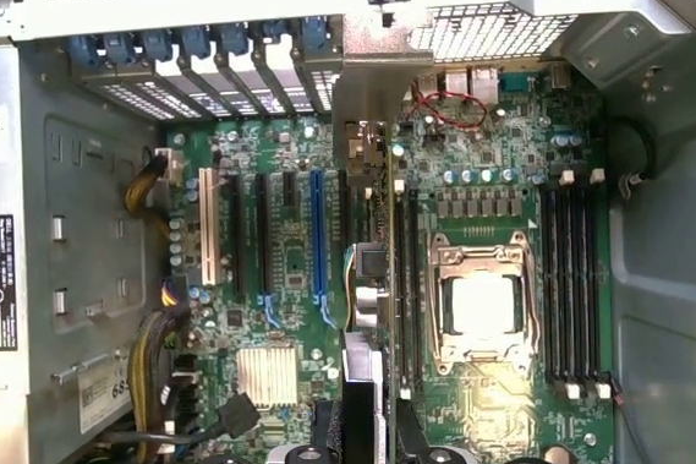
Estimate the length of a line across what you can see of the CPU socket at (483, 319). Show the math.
Physical size ≈ 8.2 cm
Endpoints: (482, 246), (485, 361)
Apparent size = √((485 − 482)² + (361 − 246)²) = 115 px
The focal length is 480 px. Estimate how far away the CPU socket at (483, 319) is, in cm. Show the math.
Distance from the camera = focal length × physical size / apparent size = 480 × 8.2 / 115 = 34.2 cm
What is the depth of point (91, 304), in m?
0.278
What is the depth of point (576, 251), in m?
0.338
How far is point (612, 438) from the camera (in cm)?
34.0
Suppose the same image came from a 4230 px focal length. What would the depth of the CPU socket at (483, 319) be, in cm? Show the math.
Distance from the camera = focal length × physical size / apparent size = 4230 × 8.2 / 115 = 301.6 cm
